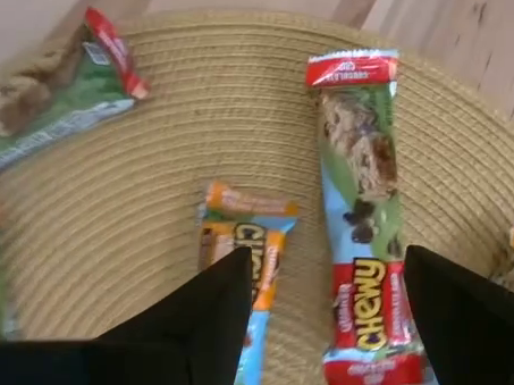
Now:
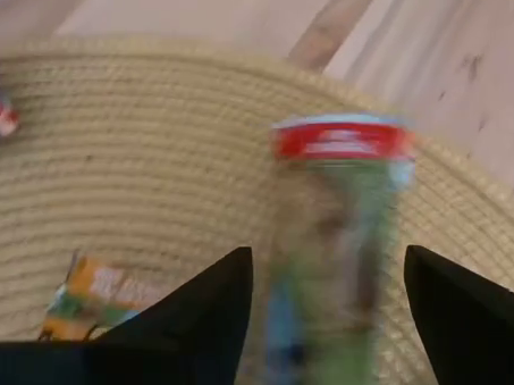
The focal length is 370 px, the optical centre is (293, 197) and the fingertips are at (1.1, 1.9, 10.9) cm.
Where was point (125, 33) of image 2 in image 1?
[201, 8]
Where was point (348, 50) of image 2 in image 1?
[380, 7]
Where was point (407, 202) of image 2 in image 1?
[435, 126]
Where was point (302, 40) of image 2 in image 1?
[341, 3]
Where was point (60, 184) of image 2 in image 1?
[180, 133]
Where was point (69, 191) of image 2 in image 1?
[188, 137]
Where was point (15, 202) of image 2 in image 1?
[152, 149]
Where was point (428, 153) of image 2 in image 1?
[448, 88]
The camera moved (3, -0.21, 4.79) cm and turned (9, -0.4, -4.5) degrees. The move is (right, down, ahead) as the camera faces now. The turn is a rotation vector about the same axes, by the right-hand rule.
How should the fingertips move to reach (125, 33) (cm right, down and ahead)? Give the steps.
In image 1: (201, 8)
Lens distortion: small
Corrected for the turn = (201, 8) rotated by (-9, 0.4, 4.5) degrees = (221, 71)
Shift in x = 221 - 125 = 96 px
Pixels from centre = 221 - 293 = -72 px
Depth = (focal length * move right - pixels from centre * move ahead) / shift = (370 * 3 - (-72) * 4.79) / 96 = (1110 - (-344.88)) / 96 = 1454.88 / 96 = 15.2 cm
Right of the camera = (x - centre x) * depth / focal length = (125 - 293) * 15.2 / 370 = -6.9 cm
Down from the camera = (y - centre y) * depth / focal length = (33 - 197) * 15.2 / 370 = -6.7 cm
Offset = (right, down, depth) - fingertips = (-6.9, -6.7, 15.2) - (1.1, 1.9, 10.9) = (-8.0, -8.6, 4.3) cm
If I closed now, would that point be between the fingertips? no
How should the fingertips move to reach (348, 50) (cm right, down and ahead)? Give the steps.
In image 1: (380, 7)
Lens distortion: small
Corrected for the turn = (380, 7) rotated by (-9, 0.4, 4.5) degrees = (389, 82)
Shift in x = 389 - 348 = 41 px
Pixels from centre = 389 - 293 = 96 px
Depth = (focal length * move right - pixels from centre * move ahead) / shift = (370 * 3 - 96 * 4.79) / 41 = (1110 - 459.84) / 41 = 650.16 / 41 = 15.9 cm
Right of the camera = (x - centre x) * depth / focal length = (348 - 293) * 15.9 / 370 = 2.4 cm
Down from the camera = (y - centre y) * depth / focal length = (50 - 197) * 15.9 / 370 = -6.3 cm
Offset = (right, down, depth) - fingertips = (2.4, -6.3, 15.9) - (1.1, 1.9, 10.9) = (1.3, -8.2, 5.0) cm
If I closed now, would that point be between the fingertips? no
